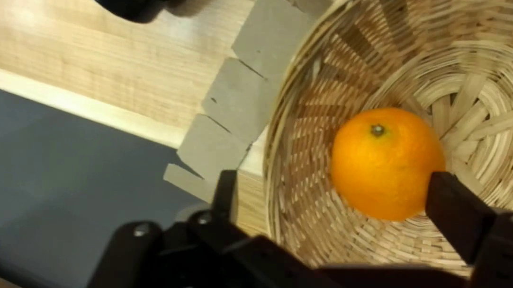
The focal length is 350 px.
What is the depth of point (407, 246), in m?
0.211
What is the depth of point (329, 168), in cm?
20.5
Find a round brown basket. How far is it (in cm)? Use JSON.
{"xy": [445, 47], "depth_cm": 17.7}
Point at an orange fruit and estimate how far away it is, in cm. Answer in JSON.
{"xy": [388, 153], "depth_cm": 16.3}
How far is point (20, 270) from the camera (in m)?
2.225
